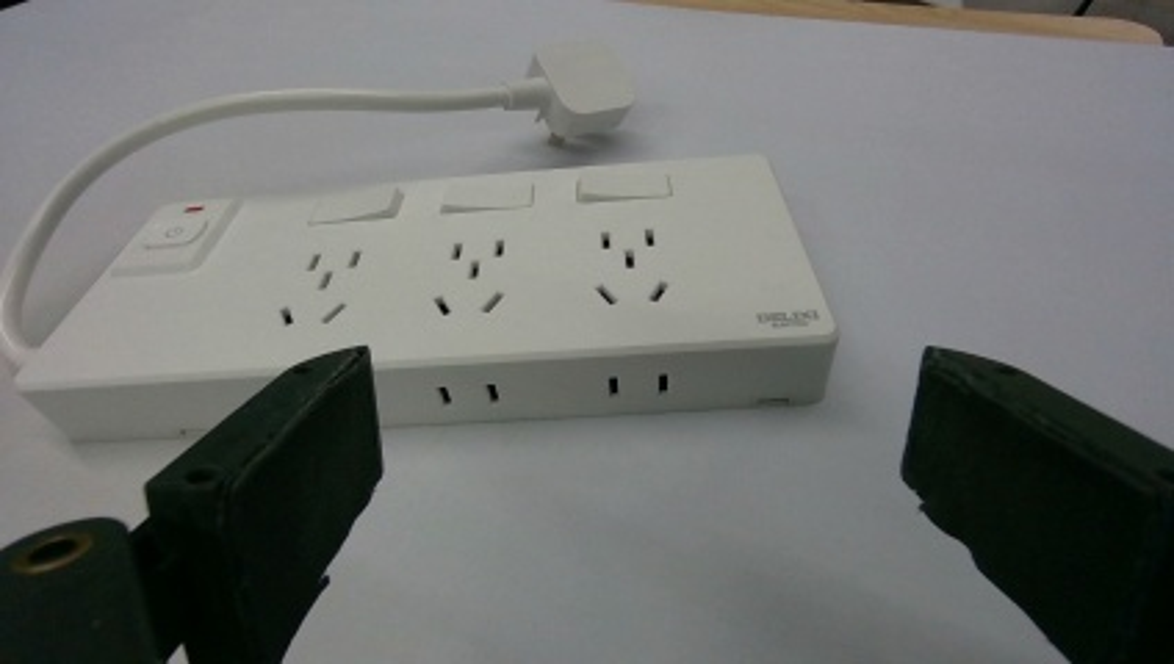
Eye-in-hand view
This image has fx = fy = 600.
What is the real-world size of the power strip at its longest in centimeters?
21.0 cm.

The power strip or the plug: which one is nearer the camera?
The power strip.

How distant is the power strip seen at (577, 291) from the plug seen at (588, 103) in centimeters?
11.7 cm.

